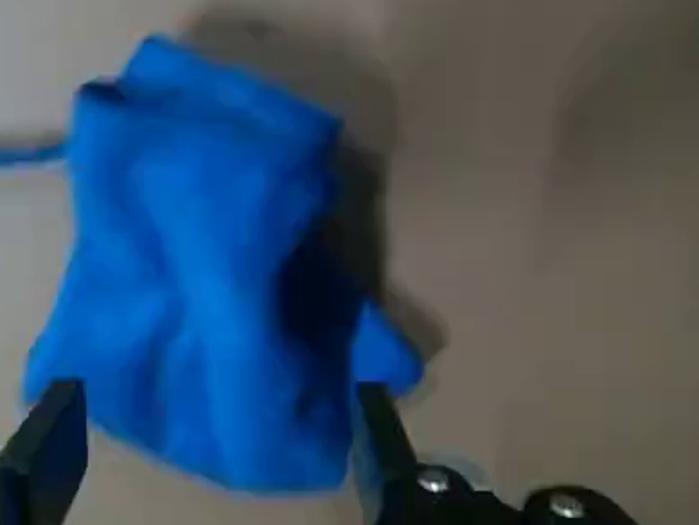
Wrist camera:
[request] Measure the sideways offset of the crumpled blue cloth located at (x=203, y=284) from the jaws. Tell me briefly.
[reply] Should be 0.008 metres left.
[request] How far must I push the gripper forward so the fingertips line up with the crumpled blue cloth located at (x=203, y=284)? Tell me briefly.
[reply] 0.048 metres.
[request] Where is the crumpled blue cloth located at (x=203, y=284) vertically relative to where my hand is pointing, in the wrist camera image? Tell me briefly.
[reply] That's 0.013 metres up, gripper frame.
